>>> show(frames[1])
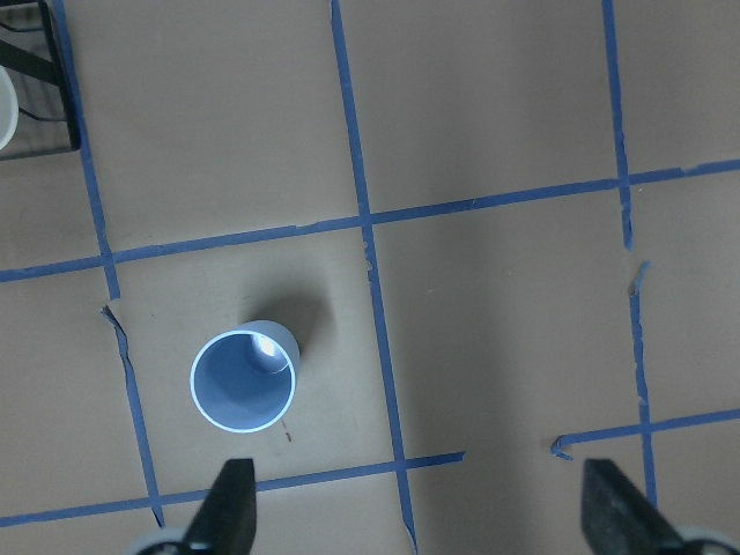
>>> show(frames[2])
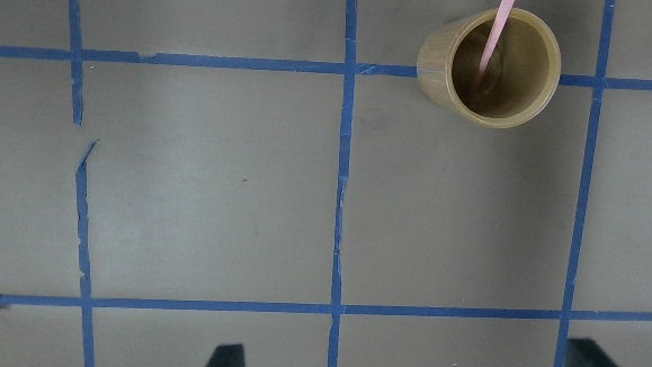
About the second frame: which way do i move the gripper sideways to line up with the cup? Right.
